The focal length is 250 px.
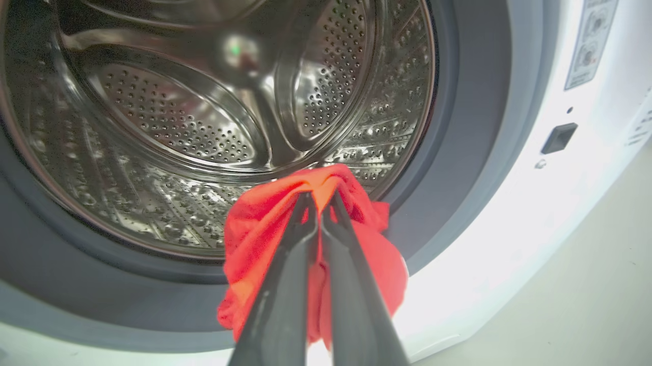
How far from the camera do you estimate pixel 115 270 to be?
173 millimetres

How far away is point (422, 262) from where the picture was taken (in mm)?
236

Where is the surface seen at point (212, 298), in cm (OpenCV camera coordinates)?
(-9.6, 10.5, 21.6)

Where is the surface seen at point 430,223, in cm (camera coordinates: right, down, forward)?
(10.1, 4.4, 23.7)

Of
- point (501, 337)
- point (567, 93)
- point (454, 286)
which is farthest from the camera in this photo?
point (501, 337)

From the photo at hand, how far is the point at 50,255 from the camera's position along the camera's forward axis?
137mm

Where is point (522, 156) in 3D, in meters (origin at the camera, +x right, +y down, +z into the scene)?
(0.137, -0.014, 0.170)

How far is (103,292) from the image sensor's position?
165 millimetres

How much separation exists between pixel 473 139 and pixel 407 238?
0.365 feet

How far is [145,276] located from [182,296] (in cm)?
3.2

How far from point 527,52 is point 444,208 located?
13.4cm

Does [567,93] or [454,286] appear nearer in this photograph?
[567,93]

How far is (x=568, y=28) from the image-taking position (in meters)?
0.115

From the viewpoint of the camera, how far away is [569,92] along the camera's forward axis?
0.142 m

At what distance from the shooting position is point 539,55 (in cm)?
13.3

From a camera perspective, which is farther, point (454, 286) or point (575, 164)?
point (454, 286)

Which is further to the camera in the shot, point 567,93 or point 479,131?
point 479,131

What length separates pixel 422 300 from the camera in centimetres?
30.4

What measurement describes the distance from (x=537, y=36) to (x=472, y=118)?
73 mm

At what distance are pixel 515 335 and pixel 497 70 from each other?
0.580 meters

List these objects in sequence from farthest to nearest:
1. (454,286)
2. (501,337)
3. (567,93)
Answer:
(501,337), (454,286), (567,93)

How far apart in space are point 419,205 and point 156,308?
0.242 meters

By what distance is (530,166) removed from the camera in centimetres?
18.0
